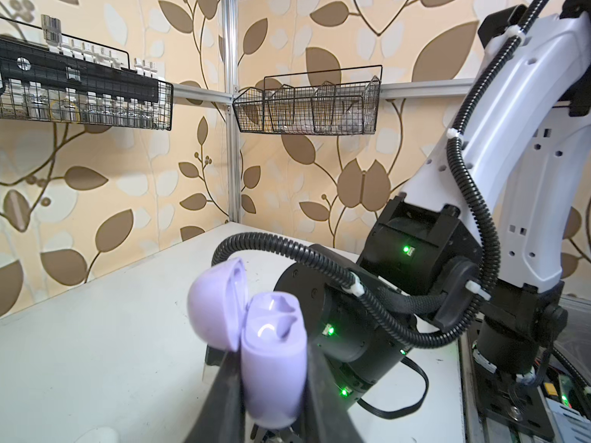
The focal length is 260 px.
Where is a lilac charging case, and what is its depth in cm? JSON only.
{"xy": [261, 328], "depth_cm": 7.9}
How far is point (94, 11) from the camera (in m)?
0.532
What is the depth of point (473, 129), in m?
0.211
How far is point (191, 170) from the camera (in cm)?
80.6
